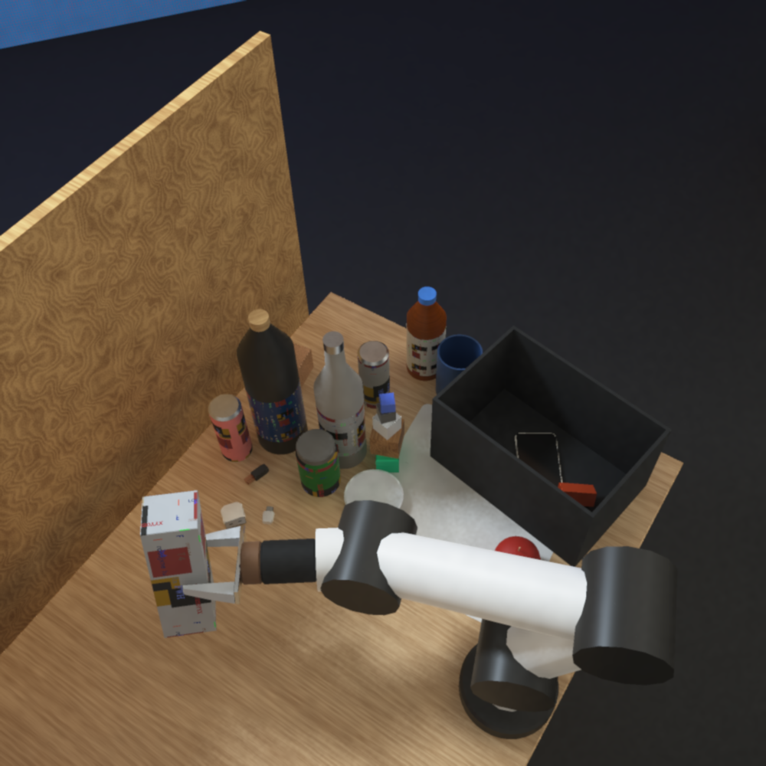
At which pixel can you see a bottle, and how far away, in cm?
(341, 403), 131.0 cm

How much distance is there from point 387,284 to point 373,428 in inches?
51.19

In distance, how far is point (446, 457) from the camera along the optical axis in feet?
4.689

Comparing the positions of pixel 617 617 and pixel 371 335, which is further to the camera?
pixel 371 335

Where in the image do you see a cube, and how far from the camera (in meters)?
(387, 403), 1.336 meters

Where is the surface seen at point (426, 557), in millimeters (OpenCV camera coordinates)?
(53, 214, 1062)

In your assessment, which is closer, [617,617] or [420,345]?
[617,617]

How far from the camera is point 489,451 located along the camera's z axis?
4.299ft

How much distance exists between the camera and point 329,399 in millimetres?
1308

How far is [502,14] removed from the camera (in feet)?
11.504

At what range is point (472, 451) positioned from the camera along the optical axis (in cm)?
135.0

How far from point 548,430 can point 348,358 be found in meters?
0.387

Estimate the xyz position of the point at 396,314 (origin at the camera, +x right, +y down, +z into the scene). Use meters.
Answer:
(0.040, -0.204, 2.577)

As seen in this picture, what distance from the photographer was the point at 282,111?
10.374 feet

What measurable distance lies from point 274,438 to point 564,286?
4.755 ft

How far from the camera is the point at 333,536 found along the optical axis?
1.125m

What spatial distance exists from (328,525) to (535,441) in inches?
14.93

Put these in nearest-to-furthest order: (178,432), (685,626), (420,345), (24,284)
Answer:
1. (24,284)
2. (420,345)
3. (178,432)
4. (685,626)

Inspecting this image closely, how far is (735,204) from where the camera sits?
9.261 ft
